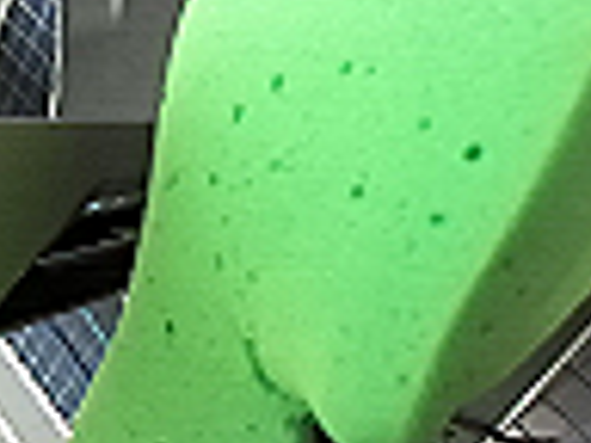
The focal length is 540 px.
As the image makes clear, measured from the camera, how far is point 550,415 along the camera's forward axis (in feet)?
2.189

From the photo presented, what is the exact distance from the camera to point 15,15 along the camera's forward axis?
1.004 m

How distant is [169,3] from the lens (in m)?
0.534

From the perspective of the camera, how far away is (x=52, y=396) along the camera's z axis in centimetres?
112.1

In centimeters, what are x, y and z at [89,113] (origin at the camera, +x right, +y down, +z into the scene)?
(-23.3, -12.2, 58.7)

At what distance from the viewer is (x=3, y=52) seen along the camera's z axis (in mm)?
1037

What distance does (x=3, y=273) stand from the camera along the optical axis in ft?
0.535

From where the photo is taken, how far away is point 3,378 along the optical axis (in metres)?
1.130

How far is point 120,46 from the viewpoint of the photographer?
0.567 metres

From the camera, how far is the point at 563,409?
2.168ft

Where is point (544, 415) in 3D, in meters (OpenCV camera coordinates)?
(0.295, 0.230, 0.669)
